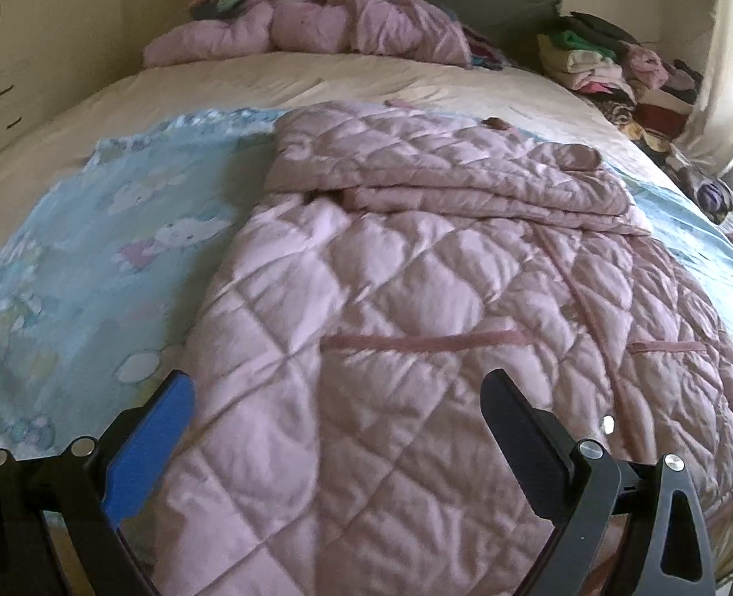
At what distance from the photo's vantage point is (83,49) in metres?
1.218

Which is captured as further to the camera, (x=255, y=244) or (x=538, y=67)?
(x=538, y=67)

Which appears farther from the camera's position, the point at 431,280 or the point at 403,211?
the point at 403,211

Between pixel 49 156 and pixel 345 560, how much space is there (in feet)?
2.695

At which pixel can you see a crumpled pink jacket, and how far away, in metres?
(313, 24), 1.028 metres

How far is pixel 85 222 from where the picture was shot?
0.313 metres

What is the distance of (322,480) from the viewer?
15.3cm

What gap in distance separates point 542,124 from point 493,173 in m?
0.626

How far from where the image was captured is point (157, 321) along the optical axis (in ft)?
0.775

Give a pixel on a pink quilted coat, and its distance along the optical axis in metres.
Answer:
(393, 303), 0.230 metres

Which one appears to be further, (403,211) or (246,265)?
(403,211)

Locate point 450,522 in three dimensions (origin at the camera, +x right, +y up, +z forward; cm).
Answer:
(4.3, -11.0, 14.4)

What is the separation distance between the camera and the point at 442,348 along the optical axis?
0.681 feet

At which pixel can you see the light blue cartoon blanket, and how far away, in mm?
(68,269), 260 mm

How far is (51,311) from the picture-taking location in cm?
22.2

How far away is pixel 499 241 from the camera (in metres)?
0.300

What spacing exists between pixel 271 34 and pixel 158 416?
1488mm

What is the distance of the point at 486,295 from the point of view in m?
0.246

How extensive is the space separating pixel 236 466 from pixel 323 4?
1574 mm

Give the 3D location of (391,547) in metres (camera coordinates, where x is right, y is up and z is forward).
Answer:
(0.015, -0.119, 0.137)
